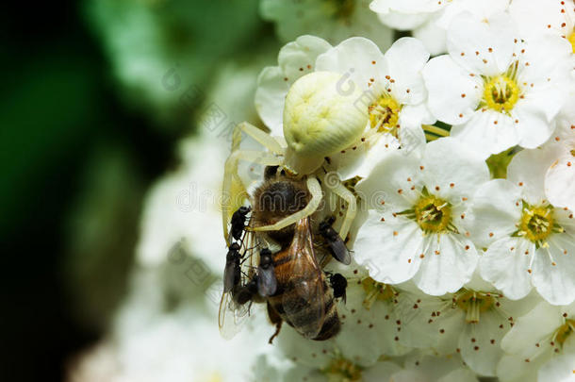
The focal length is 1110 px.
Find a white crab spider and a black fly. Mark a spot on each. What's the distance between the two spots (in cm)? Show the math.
White crab spider: pixel (303, 143), depth ≈ 7.8 cm
Black fly: pixel (266, 274), depth ≈ 7.6 cm
Difference across the image ≈ 0.9 cm
Depth difference = 7.8 − 7.6 = 0.2 cm
Distance = √(difference across the image² + depth difference²) = √(0.9² + 0.2²) = 0.9 cm
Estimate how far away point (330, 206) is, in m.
0.082
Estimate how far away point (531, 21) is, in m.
0.081
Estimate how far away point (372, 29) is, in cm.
9.3
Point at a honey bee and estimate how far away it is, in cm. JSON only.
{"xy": [288, 264], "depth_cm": 7.6}
